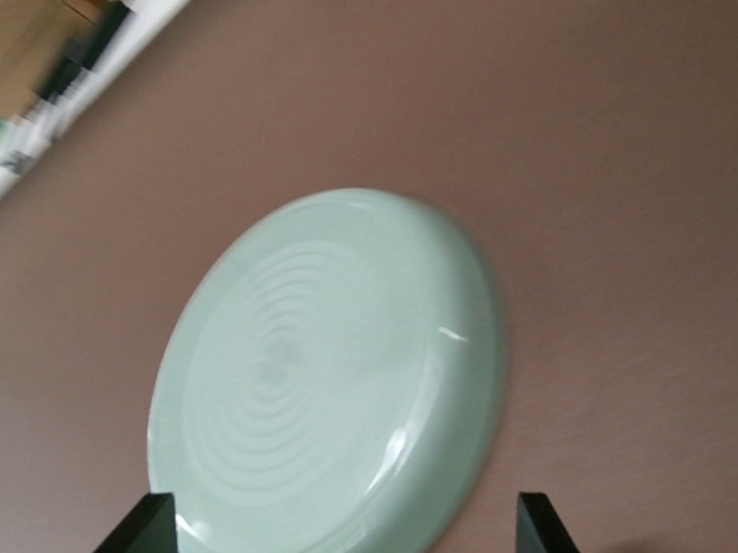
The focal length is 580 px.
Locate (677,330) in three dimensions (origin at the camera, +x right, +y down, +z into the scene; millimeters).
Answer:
(88, 15, 161)

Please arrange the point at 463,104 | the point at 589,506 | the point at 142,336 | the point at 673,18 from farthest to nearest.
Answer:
the point at 142,336
the point at 463,104
the point at 673,18
the point at 589,506

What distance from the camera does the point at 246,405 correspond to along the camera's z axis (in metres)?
0.234

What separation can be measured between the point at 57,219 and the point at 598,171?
583 mm

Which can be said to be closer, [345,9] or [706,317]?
[706,317]

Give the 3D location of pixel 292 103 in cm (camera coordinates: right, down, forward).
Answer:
(-5.0, -11.2, 37.7)

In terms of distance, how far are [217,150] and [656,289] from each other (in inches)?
13.10

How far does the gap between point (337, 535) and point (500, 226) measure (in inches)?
4.89

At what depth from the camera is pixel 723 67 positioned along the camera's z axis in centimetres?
18.8

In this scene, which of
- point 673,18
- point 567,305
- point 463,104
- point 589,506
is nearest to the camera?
point 589,506

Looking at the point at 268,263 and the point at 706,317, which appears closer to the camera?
the point at 706,317

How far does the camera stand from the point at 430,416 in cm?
17.9

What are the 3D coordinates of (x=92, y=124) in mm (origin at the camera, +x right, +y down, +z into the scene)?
(-326, -180, 689)

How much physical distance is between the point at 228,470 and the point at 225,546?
0.028 metres

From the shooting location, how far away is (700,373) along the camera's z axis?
15.3cm

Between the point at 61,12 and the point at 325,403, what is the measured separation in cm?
94.7

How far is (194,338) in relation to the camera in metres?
0.280

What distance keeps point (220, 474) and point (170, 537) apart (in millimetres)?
81

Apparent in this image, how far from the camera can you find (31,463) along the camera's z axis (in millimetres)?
402

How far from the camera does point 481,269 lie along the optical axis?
21.1 cm

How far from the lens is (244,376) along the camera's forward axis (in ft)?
0.795

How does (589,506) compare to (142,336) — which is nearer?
(589,506)

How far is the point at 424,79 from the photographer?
11.54 inches
